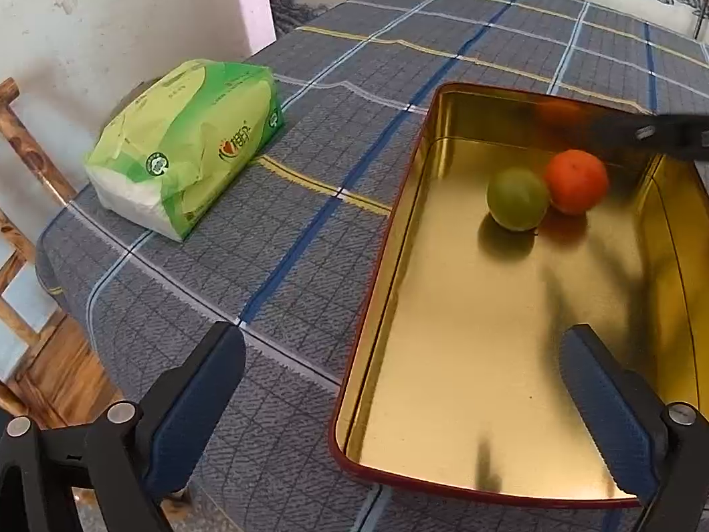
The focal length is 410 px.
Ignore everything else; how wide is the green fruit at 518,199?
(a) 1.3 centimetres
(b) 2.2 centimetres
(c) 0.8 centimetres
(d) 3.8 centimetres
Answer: (d)
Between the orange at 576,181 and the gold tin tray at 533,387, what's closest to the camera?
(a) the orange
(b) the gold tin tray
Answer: (b)
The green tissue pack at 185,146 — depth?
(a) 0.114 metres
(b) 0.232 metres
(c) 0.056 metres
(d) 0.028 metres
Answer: (b)
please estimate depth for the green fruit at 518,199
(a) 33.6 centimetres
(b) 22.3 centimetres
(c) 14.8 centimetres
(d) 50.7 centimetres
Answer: (b)
